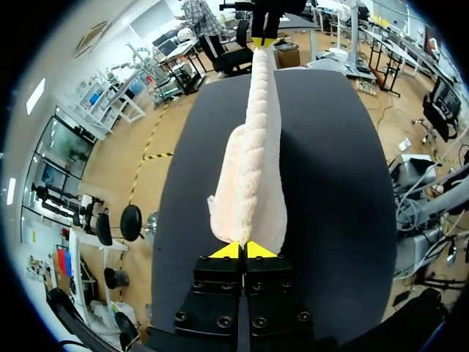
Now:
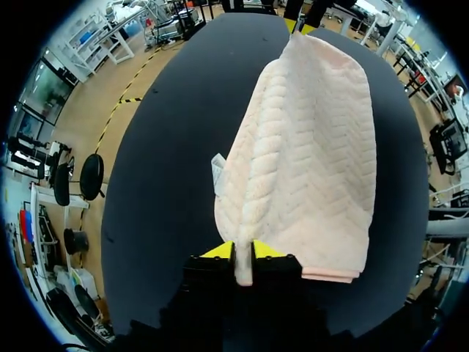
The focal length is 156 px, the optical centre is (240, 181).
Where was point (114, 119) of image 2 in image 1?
[142, 175]
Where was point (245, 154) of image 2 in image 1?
[218, 194]
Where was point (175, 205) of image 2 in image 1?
[194, 222]
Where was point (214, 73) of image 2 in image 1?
[203, 150]
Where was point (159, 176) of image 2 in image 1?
[186, 210]
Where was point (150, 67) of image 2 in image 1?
[163, 125]
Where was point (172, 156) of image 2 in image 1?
[190, 200]
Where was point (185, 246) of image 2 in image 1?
[200, 241]
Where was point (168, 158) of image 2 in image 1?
[189, 201]
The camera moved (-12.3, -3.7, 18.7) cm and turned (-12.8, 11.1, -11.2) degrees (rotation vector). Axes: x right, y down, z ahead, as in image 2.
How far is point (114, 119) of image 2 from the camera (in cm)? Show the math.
Same point in image 1: (142, 175)
Lens distortion: too large to triangulate
Depth ≈ 106.5 cm
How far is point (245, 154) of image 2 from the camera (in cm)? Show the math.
Same point in image 1: (218, 194)
Lens distortion: small
With the camera's turn undone = (218, 194) rotated by (12.8, -11.1, 11.2) degrees = (187, 151)
Disparity in x = 187 - 245 = -58 px
Pixels from centre = 187 - 240 = -53 px
Depth = (focal length × move right - pixels from centre × move ahead) / disparity = (156 × (-12.3) - (-53) × 18.7) / (-58) = (-1918.8 - (-991.1)) / (-58) = -927.7 / (-58) = 16.0 cm
